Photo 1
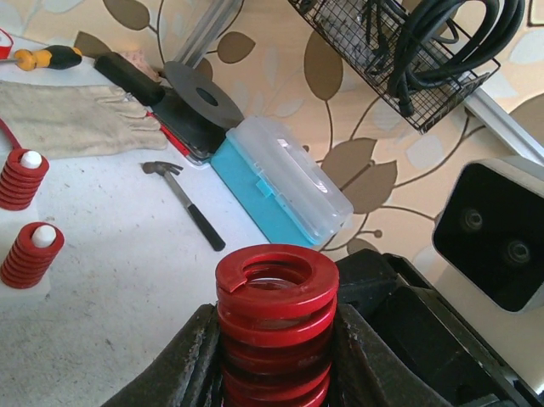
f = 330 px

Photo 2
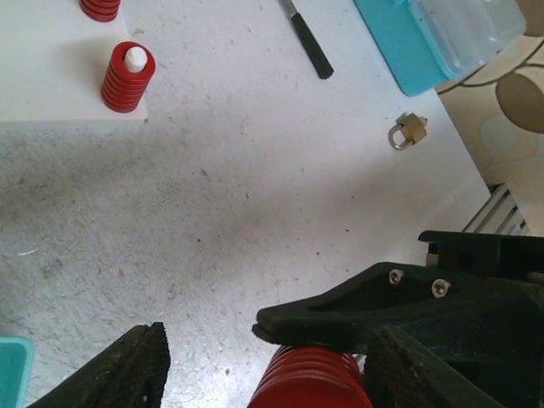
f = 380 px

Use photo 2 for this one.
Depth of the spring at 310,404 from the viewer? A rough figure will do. It's roughly 88 millimetres from the lens.
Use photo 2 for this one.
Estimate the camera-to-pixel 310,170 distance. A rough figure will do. It's about 410 millimetres away.
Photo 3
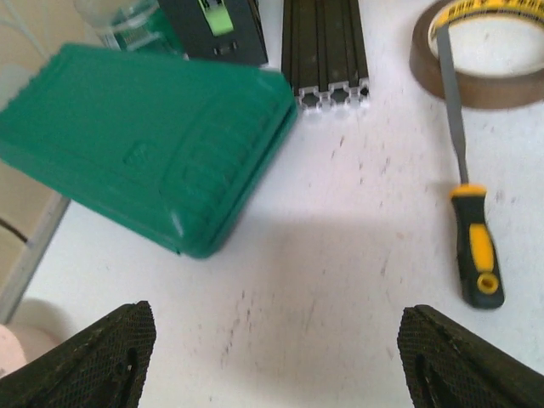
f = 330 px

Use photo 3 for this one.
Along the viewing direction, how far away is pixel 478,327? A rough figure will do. 153 millimetres, roughly.
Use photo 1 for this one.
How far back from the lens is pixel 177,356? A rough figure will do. I'd say 66 millimetres.
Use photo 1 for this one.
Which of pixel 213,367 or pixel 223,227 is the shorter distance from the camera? It's pixel 213,367.
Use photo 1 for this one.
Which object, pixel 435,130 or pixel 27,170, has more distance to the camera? That would be pixel 435,130.
